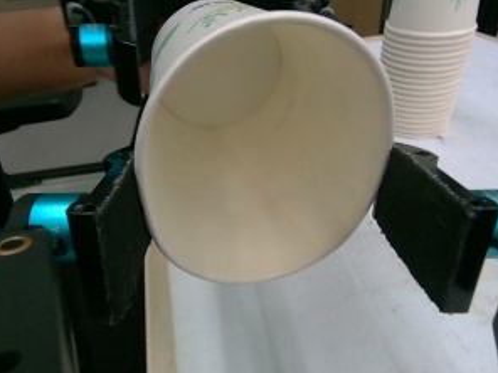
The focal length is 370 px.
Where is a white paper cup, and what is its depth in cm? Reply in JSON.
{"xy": [431, 9], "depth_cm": 28.4}
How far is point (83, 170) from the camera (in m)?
1.58
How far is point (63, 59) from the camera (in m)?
0.30
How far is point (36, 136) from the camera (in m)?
1.85
